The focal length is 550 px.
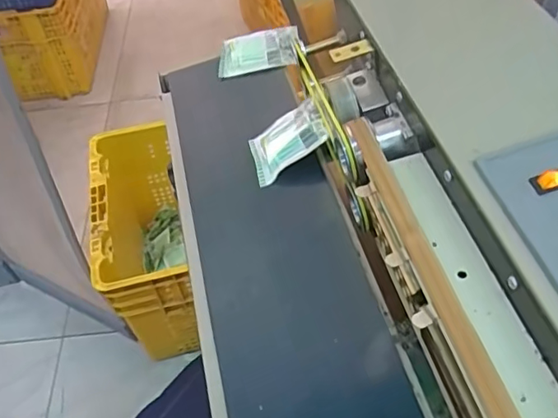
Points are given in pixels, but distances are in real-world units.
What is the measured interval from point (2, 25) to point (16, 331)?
3.018 feet

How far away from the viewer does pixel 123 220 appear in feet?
4.407

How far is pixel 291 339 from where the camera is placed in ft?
2.181

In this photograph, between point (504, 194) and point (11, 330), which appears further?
point (11, 330)

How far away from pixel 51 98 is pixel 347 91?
1545 millimetres

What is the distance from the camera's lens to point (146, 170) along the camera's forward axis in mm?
1245

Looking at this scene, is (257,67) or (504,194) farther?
(257,67)

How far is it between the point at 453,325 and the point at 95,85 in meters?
1.753

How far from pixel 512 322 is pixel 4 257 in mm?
1173

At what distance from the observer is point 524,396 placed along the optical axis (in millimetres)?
294

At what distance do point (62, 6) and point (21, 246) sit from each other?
2.753ft

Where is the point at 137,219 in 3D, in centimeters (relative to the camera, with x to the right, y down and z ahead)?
(-34.9, 2.5, 135.2)

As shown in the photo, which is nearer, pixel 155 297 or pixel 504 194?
pixel 504 194

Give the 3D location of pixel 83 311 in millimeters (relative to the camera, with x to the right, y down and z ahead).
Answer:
(-436, 228, 1226)

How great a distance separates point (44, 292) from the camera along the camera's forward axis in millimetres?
1250

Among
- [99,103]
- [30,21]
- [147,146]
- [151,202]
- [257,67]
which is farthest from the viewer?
[99,103]

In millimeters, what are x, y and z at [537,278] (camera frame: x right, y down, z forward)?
(144, 39, 306)

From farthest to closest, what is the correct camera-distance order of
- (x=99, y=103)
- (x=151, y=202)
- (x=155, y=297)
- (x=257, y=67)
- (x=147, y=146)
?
(x=99, y=103) > (x=151, y=202) > (x=147, y=146) > (x=155, y=297) > (x=257, y=67)

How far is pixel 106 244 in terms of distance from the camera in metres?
0.986

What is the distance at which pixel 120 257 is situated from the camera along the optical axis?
1.402 m

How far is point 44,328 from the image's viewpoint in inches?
47.98

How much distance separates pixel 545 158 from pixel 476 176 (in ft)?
0.137

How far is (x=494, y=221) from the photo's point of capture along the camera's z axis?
33.2cm
